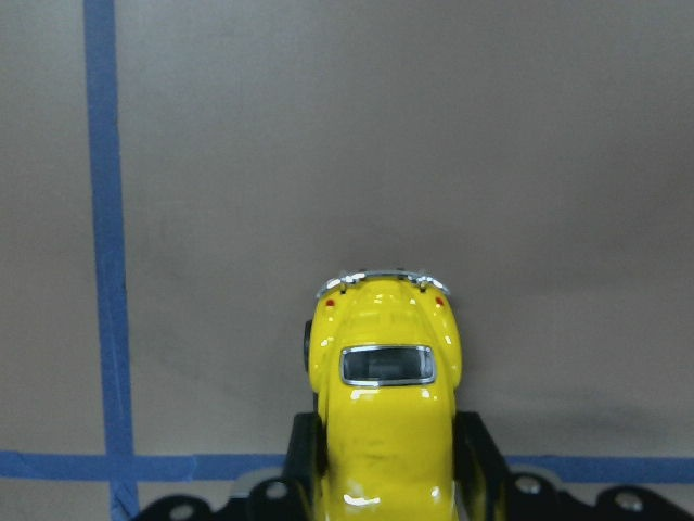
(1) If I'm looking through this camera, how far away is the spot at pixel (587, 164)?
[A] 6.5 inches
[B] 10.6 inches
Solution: [A]
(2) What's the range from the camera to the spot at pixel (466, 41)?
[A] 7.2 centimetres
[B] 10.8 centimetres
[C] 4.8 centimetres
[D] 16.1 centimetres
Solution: [D]
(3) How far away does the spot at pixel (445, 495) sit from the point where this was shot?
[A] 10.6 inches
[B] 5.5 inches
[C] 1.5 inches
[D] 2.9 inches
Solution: [B]
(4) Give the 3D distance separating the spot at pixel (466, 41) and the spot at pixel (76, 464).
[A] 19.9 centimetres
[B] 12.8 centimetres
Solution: [A]
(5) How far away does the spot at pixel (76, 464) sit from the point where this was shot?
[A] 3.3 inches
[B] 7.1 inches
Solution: [B]
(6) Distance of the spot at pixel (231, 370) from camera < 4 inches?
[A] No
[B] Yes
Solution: [A]
